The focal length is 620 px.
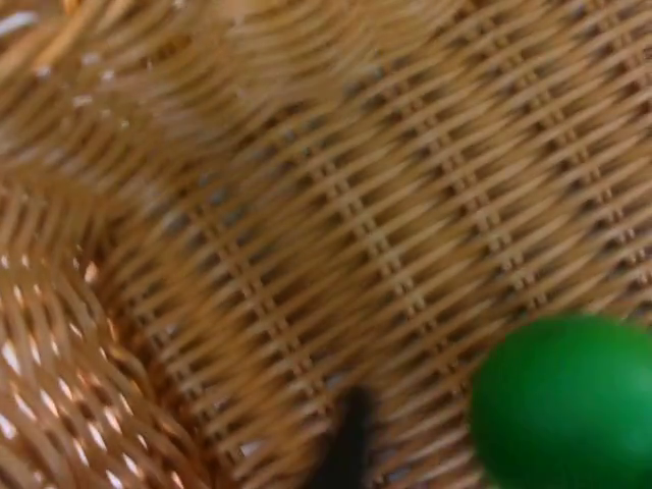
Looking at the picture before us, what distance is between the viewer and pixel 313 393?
0.143 m

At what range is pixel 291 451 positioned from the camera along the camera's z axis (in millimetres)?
142

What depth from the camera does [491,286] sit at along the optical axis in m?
0.145

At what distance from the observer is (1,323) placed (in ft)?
0.395

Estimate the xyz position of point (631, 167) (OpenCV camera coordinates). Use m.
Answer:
(0.070, -0.021, 0.147)

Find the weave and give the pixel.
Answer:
[337, 204]

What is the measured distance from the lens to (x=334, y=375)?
14.3 centimetres

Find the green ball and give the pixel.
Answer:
[566,402]

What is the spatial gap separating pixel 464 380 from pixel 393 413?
1.8 cm

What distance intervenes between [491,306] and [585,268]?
24 millimetres

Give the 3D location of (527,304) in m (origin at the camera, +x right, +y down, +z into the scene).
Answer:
(0.046, 0.011, 0.145)

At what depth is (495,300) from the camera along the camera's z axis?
0.145 m

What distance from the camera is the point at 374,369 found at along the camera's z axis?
0.144m

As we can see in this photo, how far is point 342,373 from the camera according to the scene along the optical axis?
0.470ft
